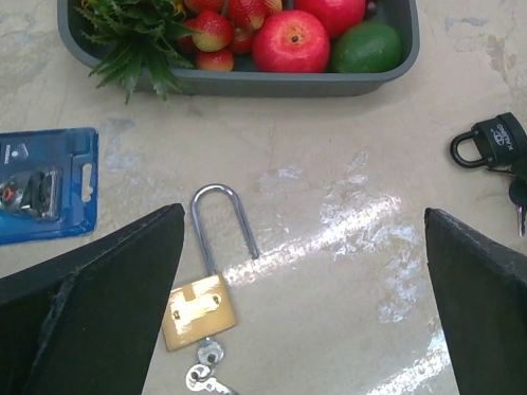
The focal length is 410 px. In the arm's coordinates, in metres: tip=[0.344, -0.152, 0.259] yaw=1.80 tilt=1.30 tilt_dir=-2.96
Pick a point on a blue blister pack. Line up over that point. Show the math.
Blue blister pack: pixel (37, 174)
Where the gripper would land: (266, 296)
Error right in the picture ≈ -0.206 m
Error up in the picture ≈ 0.095 m
Picture right, in the arm's axes = (cos(yaw), sin(yaw)) = (cos(1.80), sin(1.80)) = (-0.227, 0.974)
Picture up, in the arm's axes = (-sin(yaw), cos(yaw)) = (-0.974, -0.227)
Move = error right * picture right + error up * picture up = -0.206 * (-0.227, 0.974) + 0.095 * (-0.974, -0.227) = (-0.046, -0.222) m
Target = tip + move = (0.344, -0.152) + (-0.046, -0.222) = (0.298, -0.374) m
Distance to move = sqrt((-0.046)^2 + (-0.222)^2) = 0.227 m
Lined up to begin with (within 0.02 m)? 0.227 >= 0.02, so no
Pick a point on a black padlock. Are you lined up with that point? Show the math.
Black padlock: pixel (501, 139)
Where the gripper would land: (266, 296)
Error right in the picture ≈ 0.247 m
Error up in the picture ≈ 0.165 m
Picture right, in the arm's axes = (cos(yaw), sin(yaw)) = (cos(1.80), sin(1.80)) = (-0.227, 0.974)
Picture up, in the arm's axes = (-sin(yaw), cos(yaw)) = (-0.974, -0.227)
Move = error right * picture right + error up * picture up = 0.247 * (-0.227, 0.974) + 0.165 * (-0.974, -0.227) = (-0.217, 0.203) m
Target = tip + move = (0.344, -0.152) + (-0.217, 0.203) = (0.127, 0.051) m
Distance to move = sqrt((-0.217)^2 + 0.203^2) = 0.297 m
Lined up (within 0.02 m)? 0.297 >= 0.02, so no
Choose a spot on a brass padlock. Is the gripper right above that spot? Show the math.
Brass padlock: pixel (199, 311)
Where the gripper would land: (266, 296)
Error right in the picture ≈ -0.055 m
Error up in the picture ≈ -0.015 m
Picture right, in the arm's axes = (cos(yaw), sin(yaw)) = (cos(1.80), sin(1.80)) = (-0.227, 0.974)
Picture up, in the arm's axes = (-sin(yaw), cos(yaw)) = (-0.974, -0.227)
Move = error right * picture right + error up * picture up = -0.055 * (-0.227, 0.974) + (-0.015) * (-0.974, -0.227) = (0.027, -0.050) m
Target = tip + move = (0.344, -0.152) + (0.027, -0.050) = (0.371, -0.202) m
Distance to move = sqrt(0.027^2 + (-0.050)^2) = 0.057 m
Lined up (within 0.02 m)? 0.057 >= 0.02, so no
